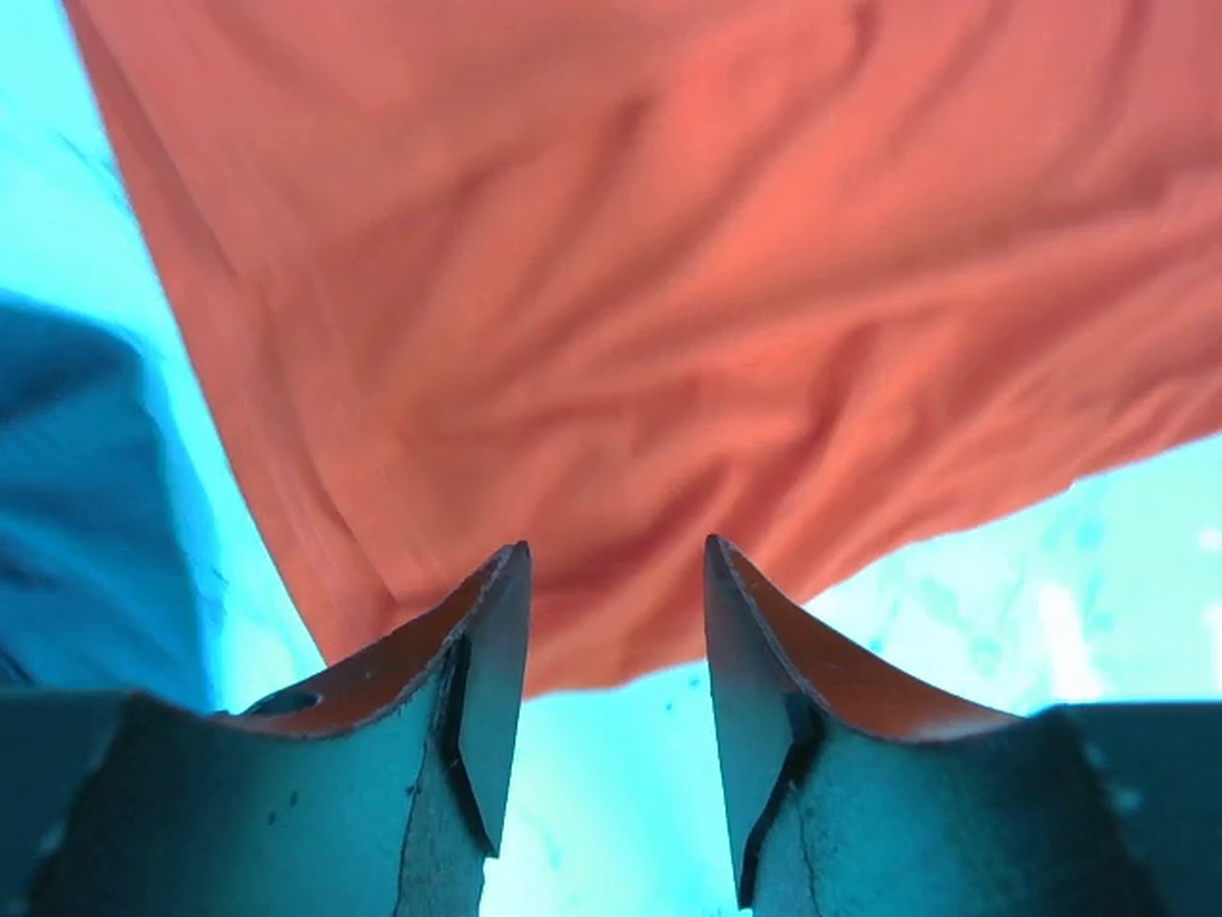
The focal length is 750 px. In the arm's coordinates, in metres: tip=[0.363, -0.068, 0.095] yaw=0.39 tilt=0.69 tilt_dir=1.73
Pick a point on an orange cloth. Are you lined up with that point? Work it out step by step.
Orange cloth: pixel (608, 281)
Where the gripper would land if lowered vertically: (564, 463)
Error right in the image ≈ 0.014 m
Error up in the image ≈ 0.056 m
Image right, in the arm's axes = (cos(yaw), sin(yaw)) = (cos(0.39), sin(0.39)) = (0.925, 0.380)
Image up, in the arm's axes = (-sin(yaw), cos(yaw)) = (-0.380, 0.925)
Move = error right × image right + error up × image up = 0.014 × (0.925, 0.380) + 0.056 × (-0.380, 0.925) = (-0.008, 0.057) m
New position = tip + move = (0.363, -0.068) + (-0.008, 0.057) = (0.355, -0.011) m
Distance to move = √((-0.008)² + 0.057²) = 0.058 m
Lined up (within 0.02 m)? 0.058 ≥ 0.02, so no
